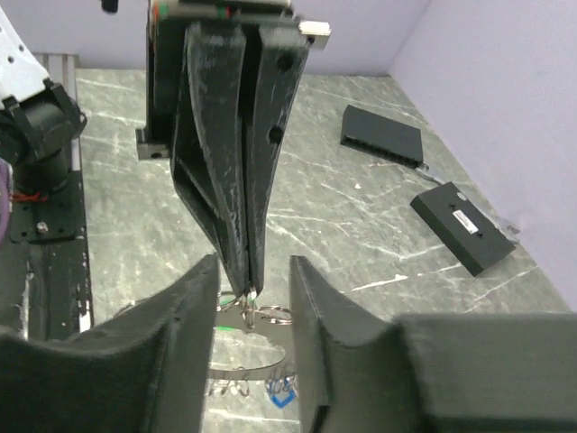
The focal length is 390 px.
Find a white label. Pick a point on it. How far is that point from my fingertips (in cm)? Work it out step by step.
Where the fingertips would meet: pixel (255, 264), depth ~ 14.9 cm
White label: pixel (468, 222), depth ~ 66.0 cm
Forward = object depth - fingertip depth = 66.0 - 14.9 = 51.1 cm
Right of the fingertips ~ 34.2 cm
Down from the fingertips ~ -0.6 cm
Distance = sqrt(forward**2 + right**2 + down**2) = sqrt(51.1**2 + 34.2**2 + (-0.6)**2) = 61.5 cm
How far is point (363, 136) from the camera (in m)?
0.739
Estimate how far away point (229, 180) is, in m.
0.178
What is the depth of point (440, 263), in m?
0.620
